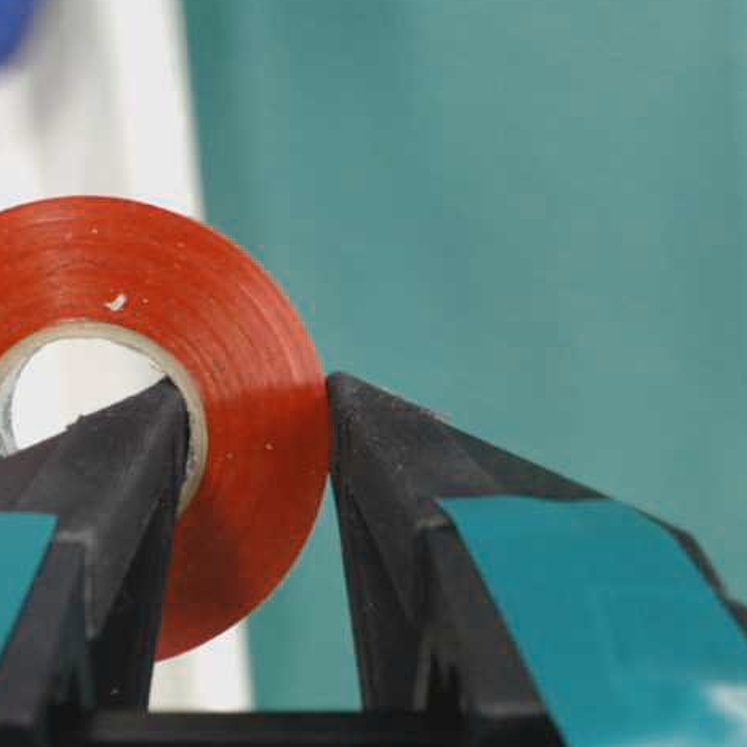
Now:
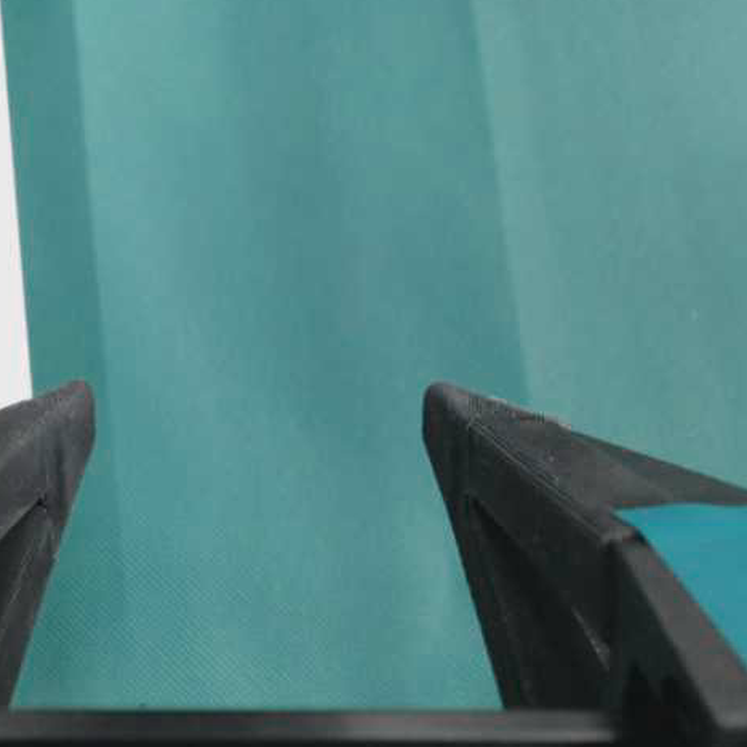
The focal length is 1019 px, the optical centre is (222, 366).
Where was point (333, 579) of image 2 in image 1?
out of view
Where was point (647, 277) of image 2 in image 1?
out of view
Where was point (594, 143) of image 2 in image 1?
out of view
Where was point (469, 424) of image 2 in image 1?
on the gripper
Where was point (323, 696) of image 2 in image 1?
out of view
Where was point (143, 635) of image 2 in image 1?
out of view
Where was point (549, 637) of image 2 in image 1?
on the gripper
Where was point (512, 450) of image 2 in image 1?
on the gripper
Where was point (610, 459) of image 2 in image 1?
on the gripper
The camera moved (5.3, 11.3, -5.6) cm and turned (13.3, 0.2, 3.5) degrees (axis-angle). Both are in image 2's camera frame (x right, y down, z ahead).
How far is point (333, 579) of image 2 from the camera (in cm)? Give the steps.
Match in image 1: out of view, so can't triangulate
Depth: about 26.5 cm
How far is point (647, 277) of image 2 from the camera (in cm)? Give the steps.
Match in image 1: out of view, so can't triangulate
Depth: about 27.5 cm
